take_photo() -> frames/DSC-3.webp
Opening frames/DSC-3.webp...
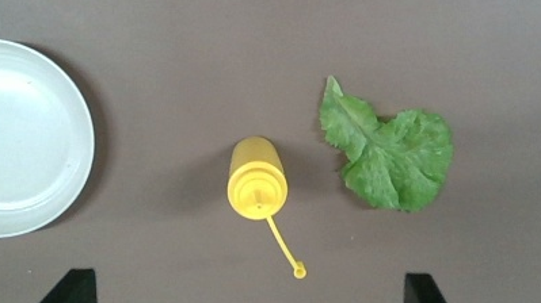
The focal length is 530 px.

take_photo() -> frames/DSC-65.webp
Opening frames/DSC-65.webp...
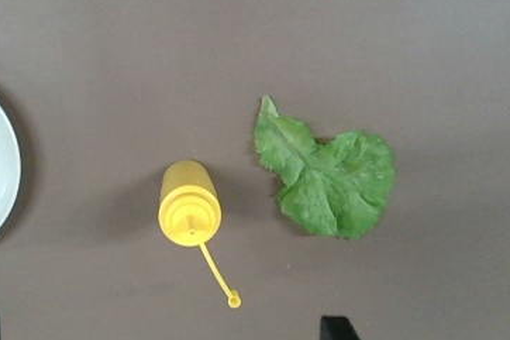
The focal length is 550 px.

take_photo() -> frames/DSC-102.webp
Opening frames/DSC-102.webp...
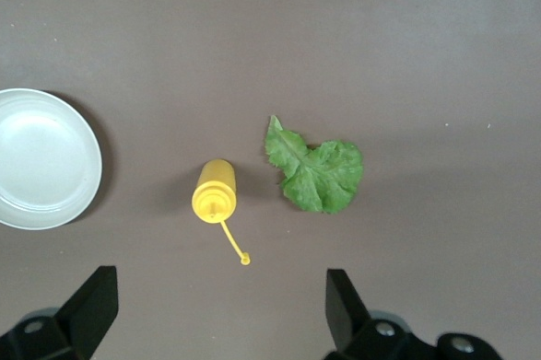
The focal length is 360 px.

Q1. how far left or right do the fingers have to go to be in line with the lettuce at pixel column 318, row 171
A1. Right: 4.6 inches

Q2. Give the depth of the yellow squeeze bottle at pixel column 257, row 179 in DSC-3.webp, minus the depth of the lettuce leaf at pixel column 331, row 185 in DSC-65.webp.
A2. -5.5 inches

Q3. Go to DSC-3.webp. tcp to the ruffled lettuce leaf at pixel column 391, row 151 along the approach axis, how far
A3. 15.1 inches

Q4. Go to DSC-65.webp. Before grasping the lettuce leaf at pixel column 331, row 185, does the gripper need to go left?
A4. No

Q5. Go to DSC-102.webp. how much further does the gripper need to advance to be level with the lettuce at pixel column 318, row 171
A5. 13.9 inches

